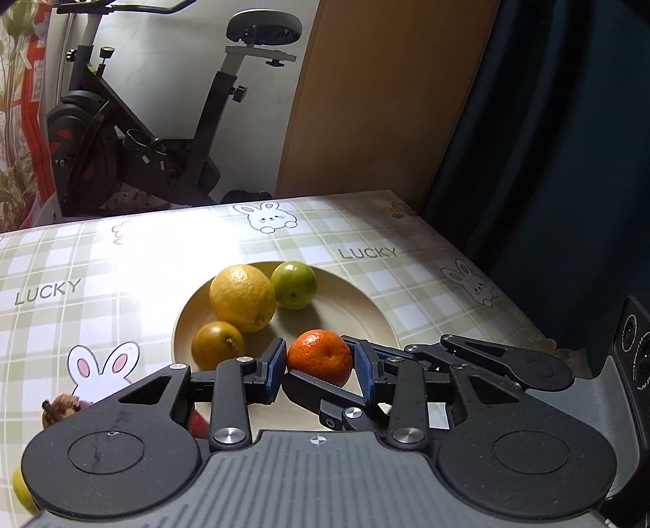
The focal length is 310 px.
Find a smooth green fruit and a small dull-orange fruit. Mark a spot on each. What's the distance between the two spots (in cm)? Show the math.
Smooth green fruit: pixel (293, 284), depth ≈ 27.6 cm
Small dull-orange fruit: pixel (217, 345), depth ≈ 20.6 cm
Difference in the image plane ≈ 6.4 cm
Depth difference = 27.6 - 20.6 = 7.0 cm
Straight-line distance = √(difference in the image plane² + depth difference²) = √(6.4² + 7.0²) = 9.5 cm
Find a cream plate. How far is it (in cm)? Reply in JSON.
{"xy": [365, 309], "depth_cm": 29.9}
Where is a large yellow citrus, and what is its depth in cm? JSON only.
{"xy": [243, 297], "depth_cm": 23.3}
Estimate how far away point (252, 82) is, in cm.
99.7
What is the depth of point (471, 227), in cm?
53.4
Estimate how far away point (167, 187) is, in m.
0.936
